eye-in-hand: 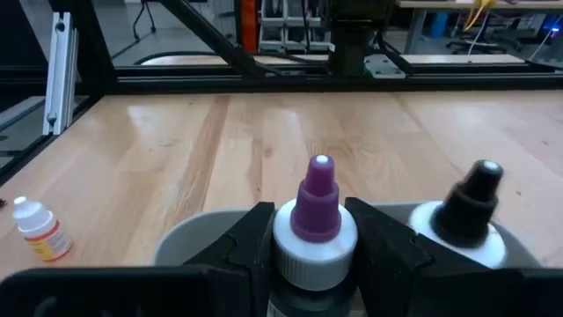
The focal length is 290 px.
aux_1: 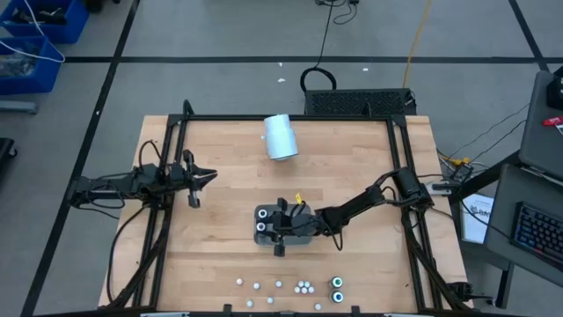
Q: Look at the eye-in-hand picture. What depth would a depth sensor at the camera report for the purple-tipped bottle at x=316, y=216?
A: About 77mm
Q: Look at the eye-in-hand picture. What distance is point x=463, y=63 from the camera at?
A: About 421mm
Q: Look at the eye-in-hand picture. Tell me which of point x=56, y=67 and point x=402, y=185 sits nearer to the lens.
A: Point x=402, y=185
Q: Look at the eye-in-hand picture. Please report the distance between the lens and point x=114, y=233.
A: About 181mm
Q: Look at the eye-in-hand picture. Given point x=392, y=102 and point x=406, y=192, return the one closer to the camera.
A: Point x=406, y=192
